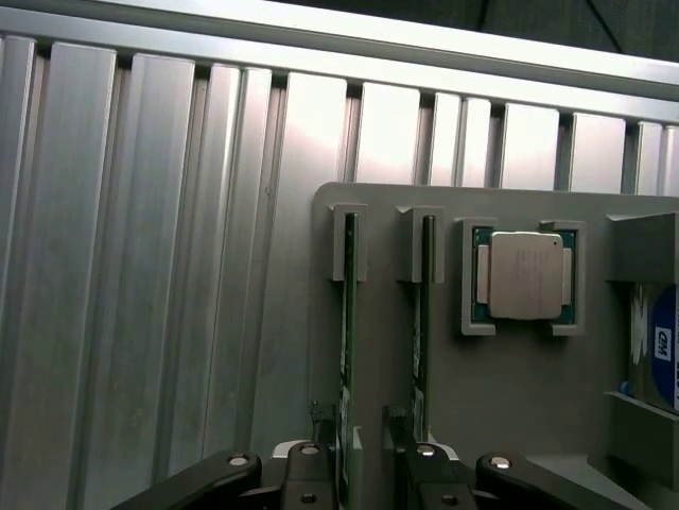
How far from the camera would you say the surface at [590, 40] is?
114.8 centimeters
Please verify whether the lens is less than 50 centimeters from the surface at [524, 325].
yep
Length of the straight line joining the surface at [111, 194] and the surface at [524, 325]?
22.4 centimeters
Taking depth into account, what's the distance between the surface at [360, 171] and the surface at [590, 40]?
128.4 centimeters
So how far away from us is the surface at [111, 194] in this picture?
21.3 centimeters
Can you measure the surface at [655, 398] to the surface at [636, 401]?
0.9 centimeters
